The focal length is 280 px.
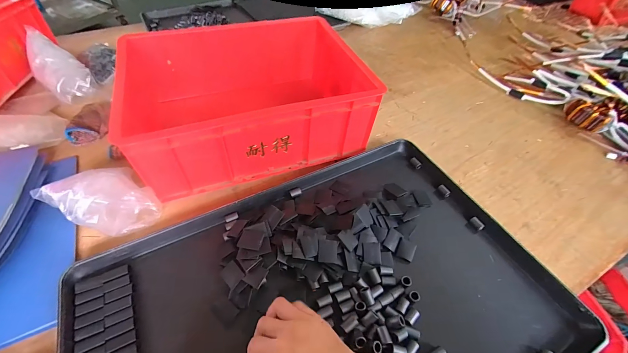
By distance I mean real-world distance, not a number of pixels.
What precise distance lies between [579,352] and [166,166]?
1.964 ft

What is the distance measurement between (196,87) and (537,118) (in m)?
0.801

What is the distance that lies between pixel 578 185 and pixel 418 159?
0.320m

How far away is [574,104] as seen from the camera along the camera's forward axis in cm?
63.4

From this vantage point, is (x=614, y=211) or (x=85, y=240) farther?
(x=614, y=211)

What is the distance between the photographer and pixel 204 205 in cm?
48.8

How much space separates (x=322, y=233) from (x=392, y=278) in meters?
0.116

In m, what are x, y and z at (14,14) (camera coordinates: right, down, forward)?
(-0.715, -0.386, 0.657)

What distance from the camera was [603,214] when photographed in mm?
493

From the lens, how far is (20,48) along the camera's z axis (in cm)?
64.2

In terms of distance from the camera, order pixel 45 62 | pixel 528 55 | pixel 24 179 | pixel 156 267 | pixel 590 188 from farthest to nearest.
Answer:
pixel 528 55
pixel 45 62
pixel 590 188
pixel 24 179
pixel 156 267

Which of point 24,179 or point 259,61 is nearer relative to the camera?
point 24,179

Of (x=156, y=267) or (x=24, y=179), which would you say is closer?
(x=156, y=267)

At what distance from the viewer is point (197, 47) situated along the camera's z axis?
586mm

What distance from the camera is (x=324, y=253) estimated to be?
15.40 inches

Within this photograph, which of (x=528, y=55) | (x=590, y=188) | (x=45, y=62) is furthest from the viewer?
(x=528, y=55)

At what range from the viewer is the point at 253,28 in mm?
614

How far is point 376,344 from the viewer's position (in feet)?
1.079

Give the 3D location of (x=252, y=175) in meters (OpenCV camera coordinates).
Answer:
(-0.110, -0.001, 0.495)

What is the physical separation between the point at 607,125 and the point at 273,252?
0.746 meters

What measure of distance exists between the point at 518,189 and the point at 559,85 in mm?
370

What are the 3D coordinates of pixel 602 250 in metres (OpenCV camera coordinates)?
(0.462, 0.120, 0.459)

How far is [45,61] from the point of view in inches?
24.15
